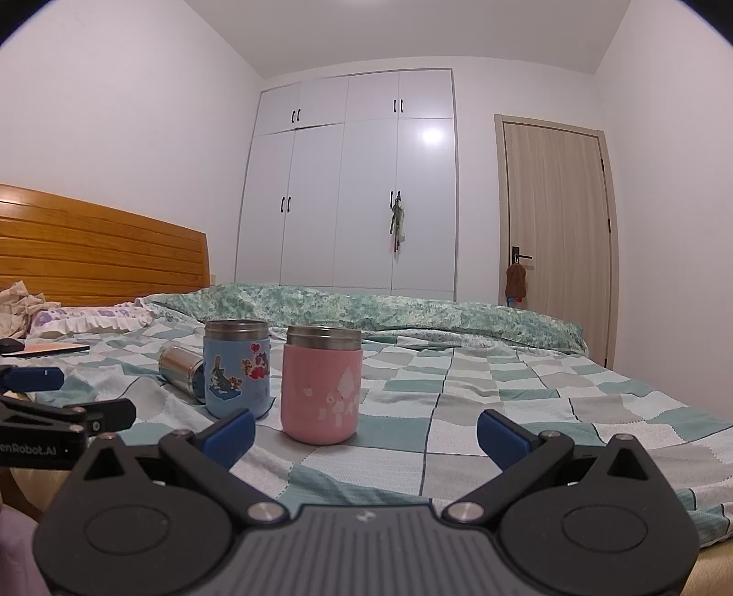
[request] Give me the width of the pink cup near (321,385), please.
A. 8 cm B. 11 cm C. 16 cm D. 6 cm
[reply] A. 8 cm
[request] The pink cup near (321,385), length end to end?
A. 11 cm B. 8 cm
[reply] A. 11 cm
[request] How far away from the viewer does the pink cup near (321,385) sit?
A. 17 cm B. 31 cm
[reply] B. 31 cm
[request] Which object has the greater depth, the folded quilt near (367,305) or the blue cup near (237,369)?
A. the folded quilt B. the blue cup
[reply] A. the folded quilt
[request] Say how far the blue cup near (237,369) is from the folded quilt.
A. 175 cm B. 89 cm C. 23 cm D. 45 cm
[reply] B. 89 cm
